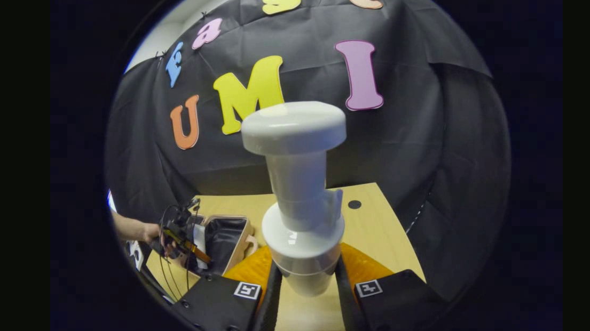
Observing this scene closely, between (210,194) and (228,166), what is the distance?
298mm

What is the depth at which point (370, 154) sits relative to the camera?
0.71 metres

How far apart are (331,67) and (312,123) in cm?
67.4

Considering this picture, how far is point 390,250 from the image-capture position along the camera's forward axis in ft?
1.34

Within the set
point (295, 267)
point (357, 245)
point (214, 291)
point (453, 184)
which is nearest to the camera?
point (214, 291)

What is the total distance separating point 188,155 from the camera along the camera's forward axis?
2.894 feet

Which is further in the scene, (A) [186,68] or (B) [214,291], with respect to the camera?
(A) [186,68]

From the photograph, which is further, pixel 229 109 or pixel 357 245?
pixel 229 109

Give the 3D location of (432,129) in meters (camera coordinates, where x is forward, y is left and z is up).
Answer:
(0.639, -0.653, 0.213)

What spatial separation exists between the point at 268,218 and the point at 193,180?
1.06 meters

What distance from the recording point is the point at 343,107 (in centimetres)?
63.3

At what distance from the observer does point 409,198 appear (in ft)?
2.65

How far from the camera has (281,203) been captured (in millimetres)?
75

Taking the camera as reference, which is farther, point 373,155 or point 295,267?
point 373,155

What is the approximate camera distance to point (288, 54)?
57.1cm

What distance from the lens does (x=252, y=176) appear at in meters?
0.85

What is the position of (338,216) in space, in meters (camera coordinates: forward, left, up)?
(0.086, -0.023, -0.030)

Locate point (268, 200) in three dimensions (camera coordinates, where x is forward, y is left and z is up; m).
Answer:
(0.829, 0.128, -0.190)

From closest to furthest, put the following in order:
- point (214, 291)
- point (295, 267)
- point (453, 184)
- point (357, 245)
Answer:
1. point (214, 291)
2. point (295, 267)
3. point (357, 245)
4. point (453, 184)

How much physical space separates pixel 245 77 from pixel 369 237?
2.766 ft

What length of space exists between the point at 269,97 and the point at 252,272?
27.62 inches

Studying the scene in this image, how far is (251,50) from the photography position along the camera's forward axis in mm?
584

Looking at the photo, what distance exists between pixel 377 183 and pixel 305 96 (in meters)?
0.55
